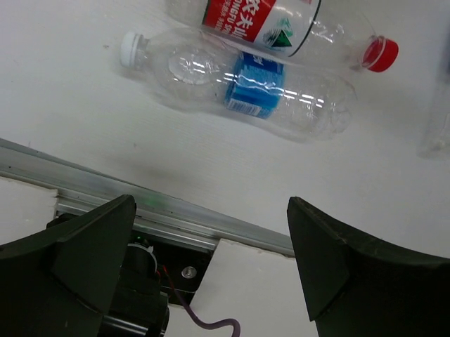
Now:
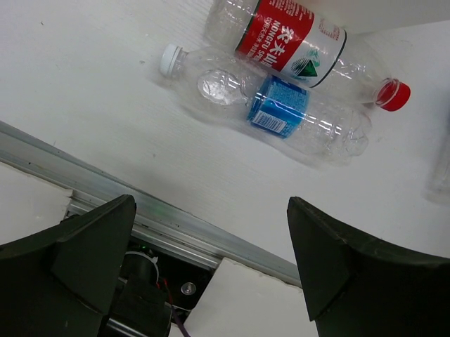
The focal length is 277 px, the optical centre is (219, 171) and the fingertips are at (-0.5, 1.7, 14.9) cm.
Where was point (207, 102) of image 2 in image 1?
[179, 89]
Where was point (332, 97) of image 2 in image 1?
[313, 65]
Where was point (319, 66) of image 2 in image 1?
[293, 35]
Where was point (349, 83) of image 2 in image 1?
[330, 46]
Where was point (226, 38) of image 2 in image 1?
[189, 13]
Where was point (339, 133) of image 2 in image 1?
[322, 107]
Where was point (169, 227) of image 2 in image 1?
[163, 215]
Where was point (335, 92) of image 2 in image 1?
[314, 58]
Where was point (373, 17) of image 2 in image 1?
out of view
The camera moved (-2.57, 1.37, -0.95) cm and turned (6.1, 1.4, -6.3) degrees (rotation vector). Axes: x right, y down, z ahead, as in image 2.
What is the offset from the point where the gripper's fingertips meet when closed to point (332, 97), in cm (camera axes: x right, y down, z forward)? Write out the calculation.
Match in image 1: (313, 65)
Lens distortion: small
With the camera's turn undone = (313, 65) rotated by (-6.1, -1.4, 6.3) degrees = (312, 108)
Shift in x = 312 - 332 = -20 px
Pixels from centre = 312 - 219 = 93 px
Depth = (focal length * move right - pixels from centre * move ahead) / shift = (277 * (-2.57) - 93 * (-0.95)) / (-20) = (-711.89 - (-88.35)) / (-20) = -623.54 / (-20) = 31.2 cm
Right of the camera ~ 12.9 cm
Down from the camera ~ -8.3 cm
Offset = (right, down, depth) - fingertips = (12.9, -8.3, 31.2) - (-0.5, 1.7, 14.9) = (13.4, -10.0, 16.3) cm
Between the fingers? no
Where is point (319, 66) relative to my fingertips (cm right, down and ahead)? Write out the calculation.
Match in image 1: (293, 35)
Lens distortion: small
With the camera's turn undone = (293, 35) rotated by (-6.1, -1.4, 6.3) degrees = (295, 79)
Shift in x = 295 - 319 = -24 px
Pixels from centre = 295 - 219 = 76 px
Depth = (focal length * move right - pixels from centre * move ahead) / shift = (277 * (-2.57) - 76 * (-0.95)) / (-24) = (-711.89 - (-72.2)) / (-24) = -639.69 / (-24) = 26.7 cm
Right of the camera = (x - centre x) * depth / focal length = (319 - 219) * 26.7 / 277 = 9.6 cm
Down from the camera = (y - centre y) * depth / focal length = (66 - 171) * 26.7 / 277 = -10.1 cm
Offset = (right, down, depth) - fingertips = (9.6, -10.1, 26.7) - (-0.5, 1.7, 14.9) = (10.1, -11.8, 11.8) cm
Between the fingers? no
